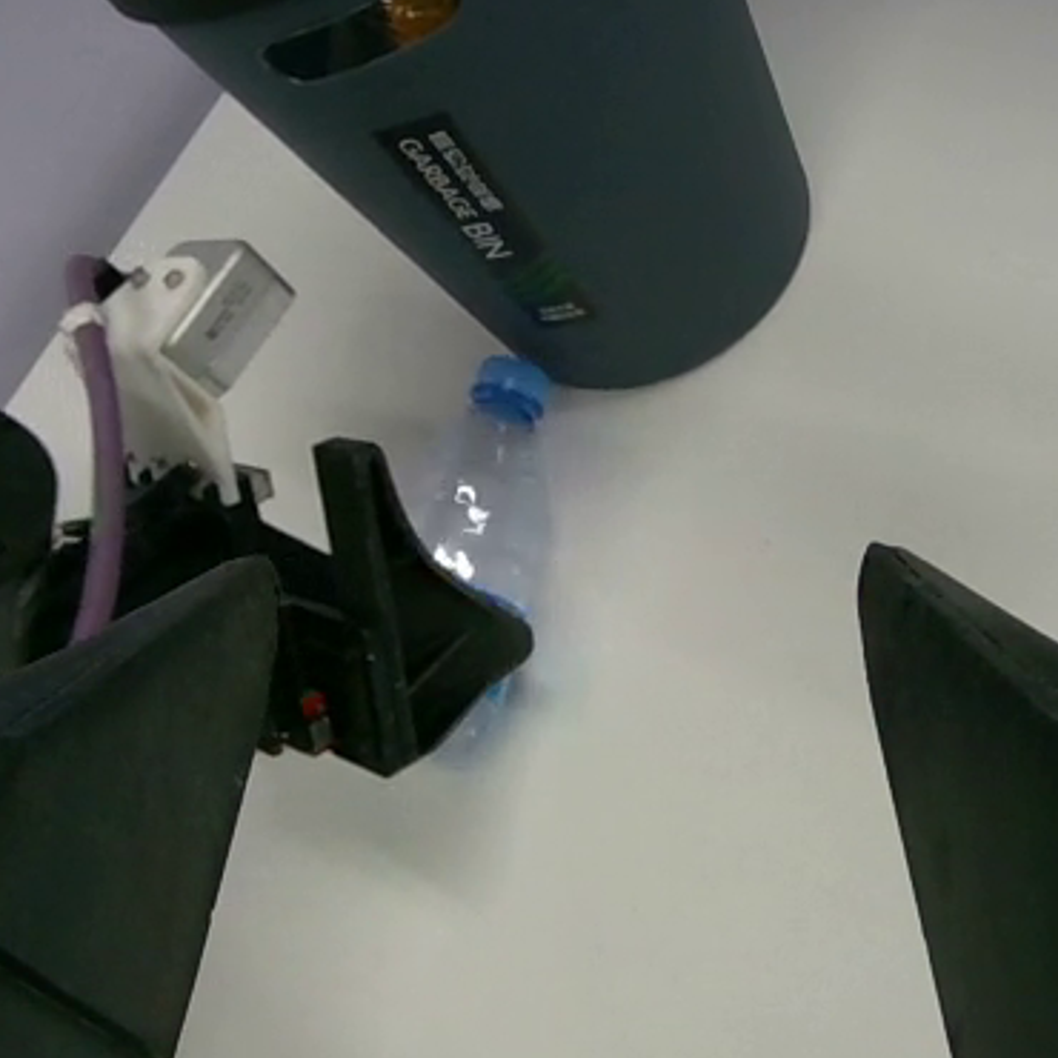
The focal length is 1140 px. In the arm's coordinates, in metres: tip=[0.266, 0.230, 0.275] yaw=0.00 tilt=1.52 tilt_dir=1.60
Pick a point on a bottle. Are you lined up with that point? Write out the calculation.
Bottle: pixel (481, 501)
Where the gripper would land, going straight down: (957, 951)
Offset right in the image: about -0.167 m
Offset up in the image: about 0.196 m
Image right, in the arm's axes = (cos(yaw), sin(yaw)) = (cos(0.00), sin(0.00)) = (1.000, 0.000)
Image up, in the arm's axes = (-sin(yaw), cos(yaw)) = (0.000, 1.000)
Move = offset right * image right + offset up * image up = -0.167 * (1.000, 0.000) + 0.196 * (0.000, 1.000) = (-0.167, 0.196) m
Target = tip + move = (0.266, 0.230) + (-0.167, 0.196) = (0.099, 0.426) m
Distance to move = sqrt((-0.167)^2 + 0.196^2) = 0.257 m
Lined up (within 0.02 m)? 0.257 >= 0.02, so no
